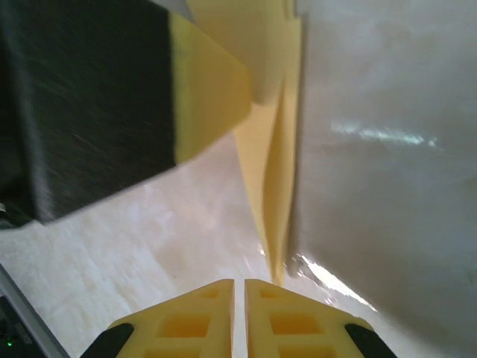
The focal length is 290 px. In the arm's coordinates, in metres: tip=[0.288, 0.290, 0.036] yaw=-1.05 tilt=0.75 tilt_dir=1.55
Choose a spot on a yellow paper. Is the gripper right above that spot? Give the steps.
Yellow paper: at (258, 31)
Spot straight below the gripper: (279, 269)
Gap right in the picture ~ -0.007 m
Gap up in the picture ~ 0.088 m
Picture right, in the arm's axes = (cos(yaw), sin(yaw)) = (cos(-1.05), sin(-1.05)) = (0.498, -0.867)
Picture up, in the arm's axes = (-sin(yaw), cos(yaw)) = (0.867, 0.498)
Move = gap right * picture right + gap up * picture up = -0.007 * (0.498, -0.867) + 0.088 * (0.867, 0.498) = (0.073, 0.050) m
Goal = tip + move = (0.288, 0.290) + (0.073, 0.050) = (0.361, 0.340) m
Length of the move = sqrt(0.073**2 + 0.050**2) = 0.088 m
Lined up (within 0.02 m)? 0.088 >= 0.02, so no
